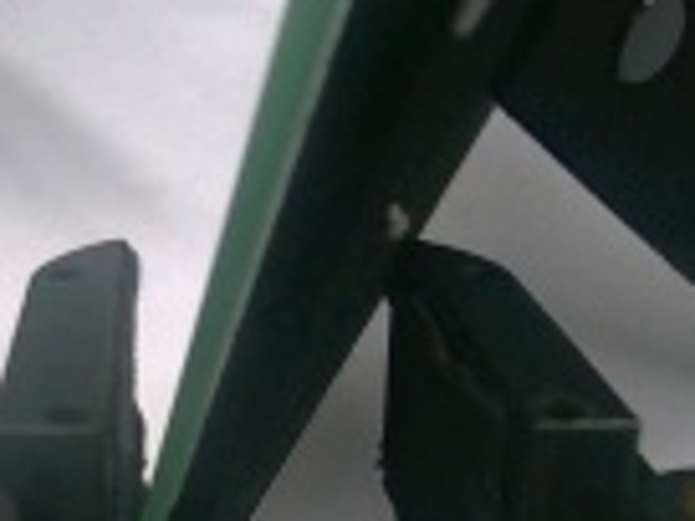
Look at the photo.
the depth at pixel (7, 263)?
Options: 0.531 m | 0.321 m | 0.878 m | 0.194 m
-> 0.194 m
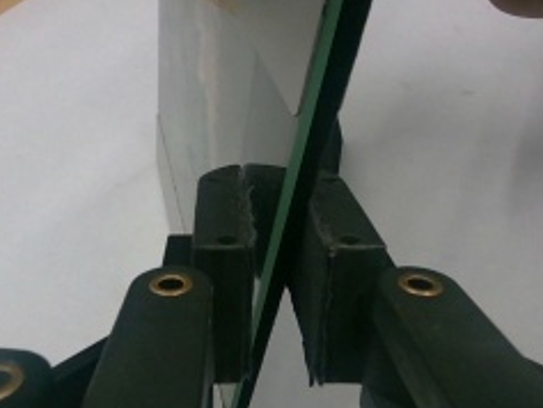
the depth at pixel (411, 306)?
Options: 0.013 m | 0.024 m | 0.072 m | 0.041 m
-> 0.072 m
